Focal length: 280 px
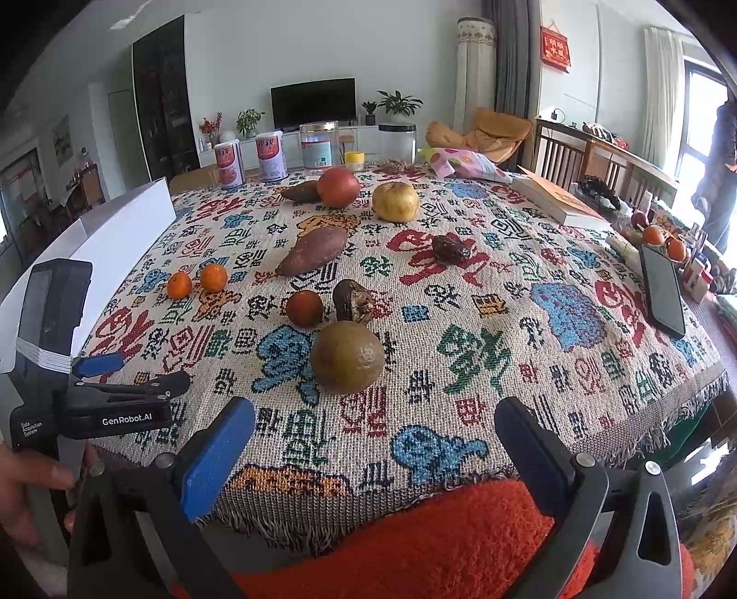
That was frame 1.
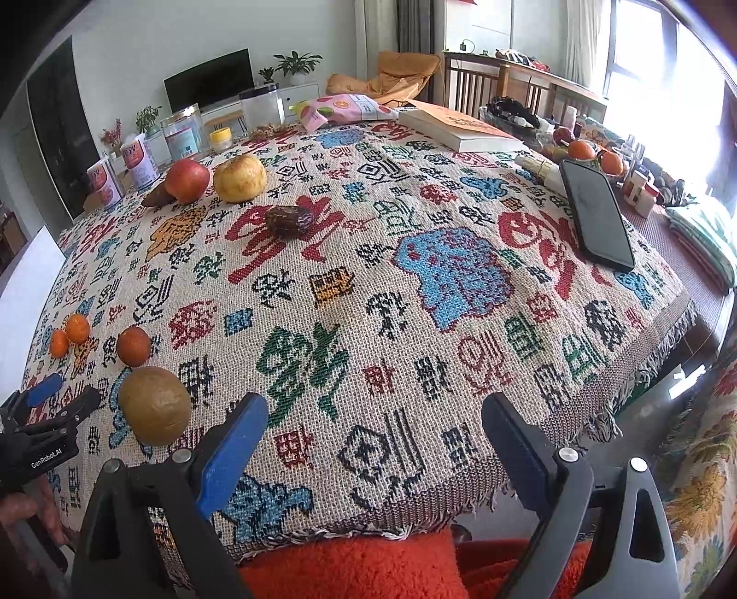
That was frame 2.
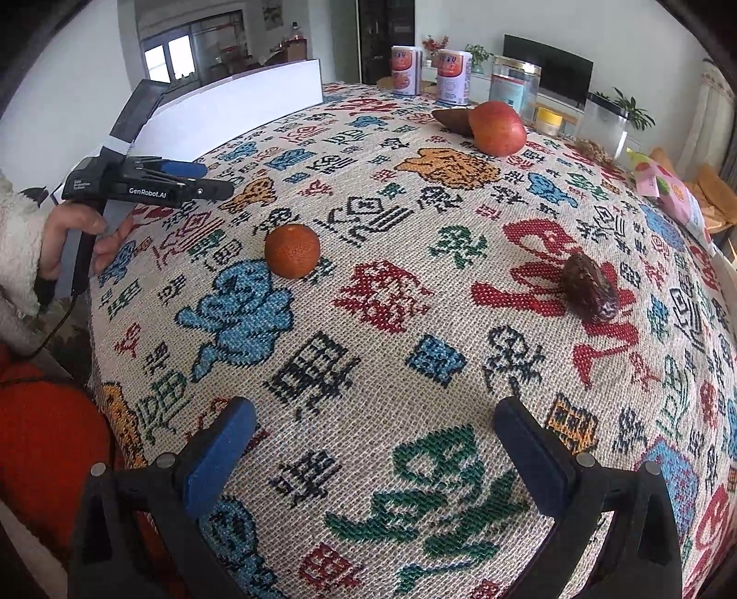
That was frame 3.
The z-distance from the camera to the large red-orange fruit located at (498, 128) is 8.7 inches.
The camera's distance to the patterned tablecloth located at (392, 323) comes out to 5.5 inches.
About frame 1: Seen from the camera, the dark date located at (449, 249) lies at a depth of 11.6 inches.
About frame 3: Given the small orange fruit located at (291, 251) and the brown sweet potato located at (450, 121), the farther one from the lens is the brown sweet potato.
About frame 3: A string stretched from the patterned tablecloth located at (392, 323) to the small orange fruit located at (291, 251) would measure 2.5 inches.
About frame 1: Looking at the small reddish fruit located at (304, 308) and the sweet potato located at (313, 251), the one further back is the sweet potato.
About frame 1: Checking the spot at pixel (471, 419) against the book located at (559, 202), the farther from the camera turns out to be the book located at (559, 202).
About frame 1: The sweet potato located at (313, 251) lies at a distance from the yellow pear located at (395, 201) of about 5.7 inches.
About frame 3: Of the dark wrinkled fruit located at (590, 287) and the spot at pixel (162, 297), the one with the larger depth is the spot at pixel (162, 297).
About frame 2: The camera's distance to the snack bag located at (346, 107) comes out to 17.5 inches.
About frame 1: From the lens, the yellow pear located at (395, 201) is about 14.0 inches away.
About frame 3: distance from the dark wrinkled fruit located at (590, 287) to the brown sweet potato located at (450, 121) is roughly 11.6 inches
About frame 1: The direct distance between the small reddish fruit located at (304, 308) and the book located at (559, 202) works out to 19.6 inches.
